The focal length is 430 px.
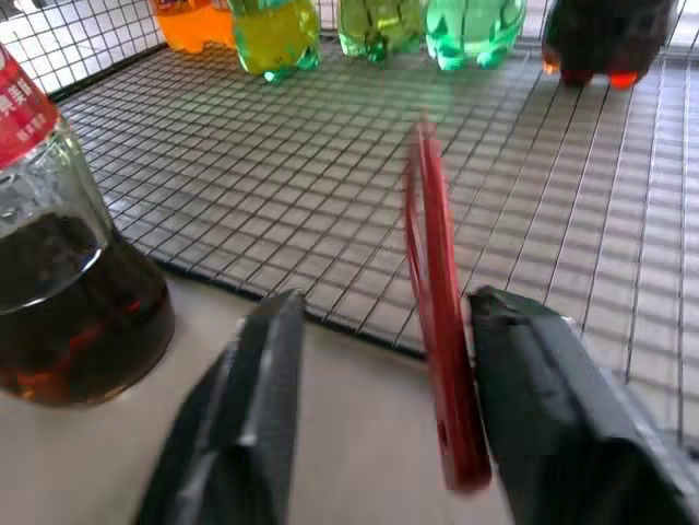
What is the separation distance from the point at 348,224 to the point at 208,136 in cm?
13.3

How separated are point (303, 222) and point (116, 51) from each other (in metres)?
0.322

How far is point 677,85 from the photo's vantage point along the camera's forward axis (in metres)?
0.250

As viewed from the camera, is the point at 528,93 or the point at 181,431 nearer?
the point at 181,431

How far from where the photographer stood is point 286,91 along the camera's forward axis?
308 millimetres

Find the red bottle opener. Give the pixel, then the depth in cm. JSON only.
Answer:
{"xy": [442, 362], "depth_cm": 7.8}

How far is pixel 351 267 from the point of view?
0.170 metres

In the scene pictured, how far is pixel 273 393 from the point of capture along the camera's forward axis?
0.213 ft

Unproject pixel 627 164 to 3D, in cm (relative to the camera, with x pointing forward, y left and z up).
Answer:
(20.3, -13.2, 4.6)

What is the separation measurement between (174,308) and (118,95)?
246mm

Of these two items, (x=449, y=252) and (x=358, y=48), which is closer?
(x=449, y=252)

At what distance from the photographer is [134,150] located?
263mm

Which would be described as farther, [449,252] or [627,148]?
[627,148]

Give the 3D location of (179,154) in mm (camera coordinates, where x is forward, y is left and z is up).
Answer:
(253, 98, 63)

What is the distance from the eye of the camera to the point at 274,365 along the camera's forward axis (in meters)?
0.069

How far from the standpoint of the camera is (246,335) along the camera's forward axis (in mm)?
75

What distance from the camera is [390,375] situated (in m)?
0.132
